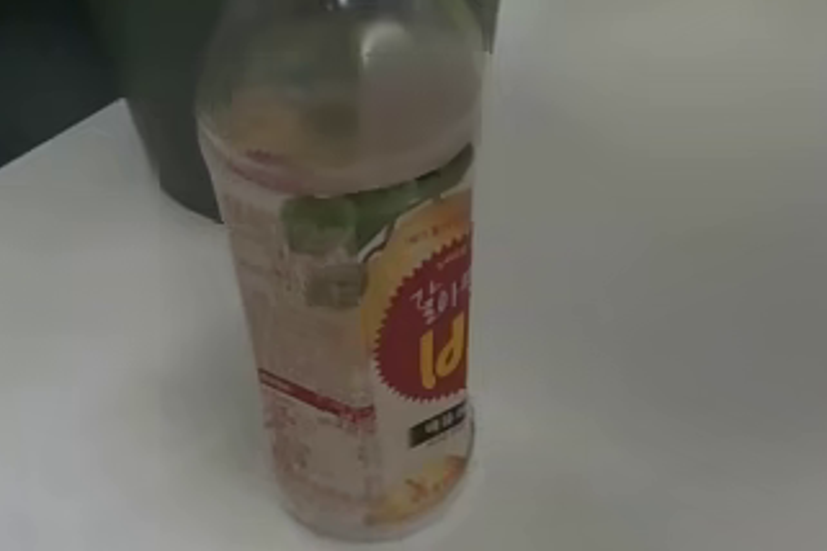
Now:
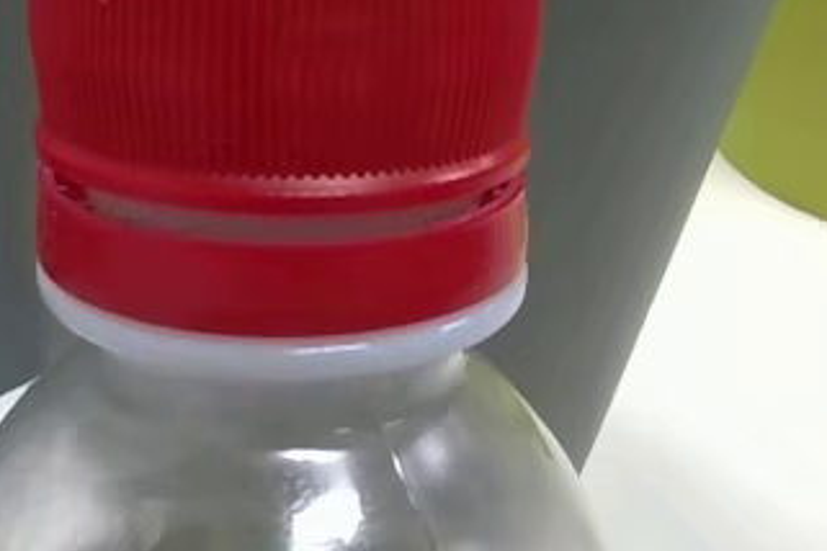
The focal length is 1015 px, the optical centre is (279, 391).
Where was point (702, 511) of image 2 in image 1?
[569, 125]
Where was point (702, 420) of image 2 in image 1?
[570, 74]
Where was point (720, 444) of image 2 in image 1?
[582, 86]
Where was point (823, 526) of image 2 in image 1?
[653, 122]
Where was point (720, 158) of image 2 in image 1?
out of view
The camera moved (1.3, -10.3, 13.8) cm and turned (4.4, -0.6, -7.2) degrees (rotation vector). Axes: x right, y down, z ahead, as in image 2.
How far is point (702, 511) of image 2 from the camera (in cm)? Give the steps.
Match in image 1: (569, 125)
Lens distortion: small
Without the rotation = (569, 125) rotated by (-4.4, 0.6, 7.2) degrees = (602, 244)
Shift in y = 244 − 511 = -267 px
Pixels from centre = 244 − 391 = -147 px
Depth = (focal length × move down − pixels from centre × move ahead) / shift = (1015 × (-10.3) − (-147) × 13.8) / (-267) = (-10454.5 − (-2028.6)) / (-267) = -8425.9 / (-267) = 31.6 cm
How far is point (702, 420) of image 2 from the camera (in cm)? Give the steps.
Match in image 1: (570, 74)
Lens distortion: small
Without the rotation = (570, 74) rotated by (-4.4, 0.6, 7.2) degrees = (608, 195)
Shift in y = 195 − 420 = -225 px
Pixels from centre = 195 − 391 = -196 px
Depth = (focal length × move down − pixels from centre × move ahead) / shift = (1015 × (-10.3) − (-196) × 13.8) / (-225) = (-10454.5 − (-2704.8)) / (-225) = -7749.7 / (-225) = 34.4 cm
